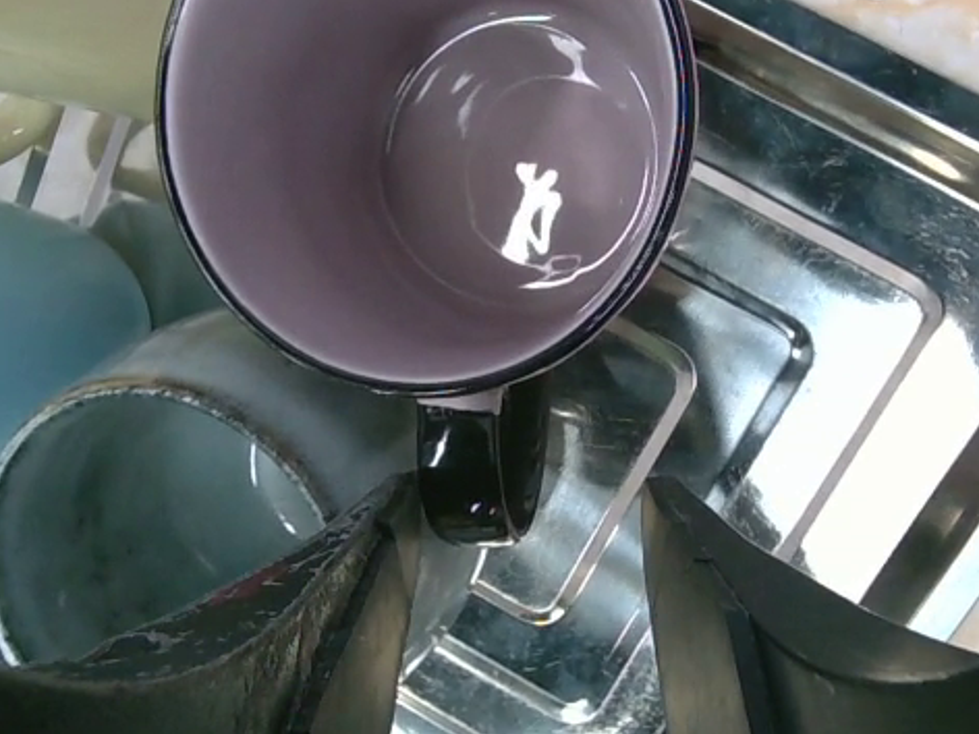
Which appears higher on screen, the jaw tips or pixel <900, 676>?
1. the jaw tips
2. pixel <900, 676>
1.

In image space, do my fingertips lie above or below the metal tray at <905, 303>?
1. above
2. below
2.

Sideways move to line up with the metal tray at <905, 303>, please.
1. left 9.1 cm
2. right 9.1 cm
2.

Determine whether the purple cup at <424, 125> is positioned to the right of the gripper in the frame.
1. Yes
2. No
2.

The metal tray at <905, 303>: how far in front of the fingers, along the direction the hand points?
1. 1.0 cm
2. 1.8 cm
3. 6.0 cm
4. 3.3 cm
3.

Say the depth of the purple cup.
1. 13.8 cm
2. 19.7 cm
2.

